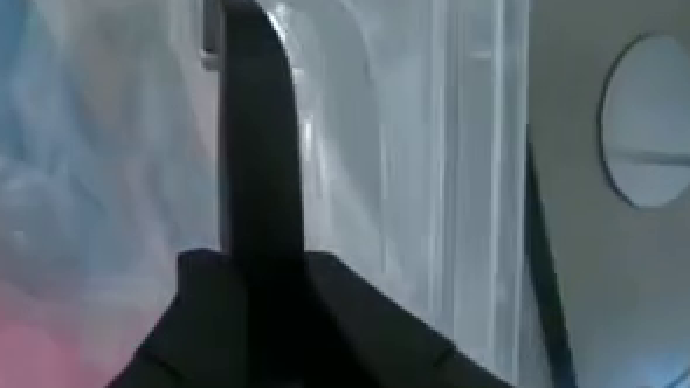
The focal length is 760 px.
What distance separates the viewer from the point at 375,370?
0.241ft

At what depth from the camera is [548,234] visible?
194.8cm

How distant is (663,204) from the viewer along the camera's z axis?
222.5cm

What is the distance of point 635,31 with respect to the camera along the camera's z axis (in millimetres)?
2056

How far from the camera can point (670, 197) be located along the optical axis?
2.229 metres

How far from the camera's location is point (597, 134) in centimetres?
201.7

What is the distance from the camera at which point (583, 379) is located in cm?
212.6

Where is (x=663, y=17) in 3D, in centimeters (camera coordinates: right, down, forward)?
(79.4, -45.5, 212.4)

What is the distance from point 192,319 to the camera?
0.081 meters

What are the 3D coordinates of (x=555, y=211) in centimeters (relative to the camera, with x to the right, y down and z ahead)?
(48.6, 4.0, 195.3)

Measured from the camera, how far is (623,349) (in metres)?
2.221

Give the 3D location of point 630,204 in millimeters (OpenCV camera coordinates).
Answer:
(715, 24, 2141)
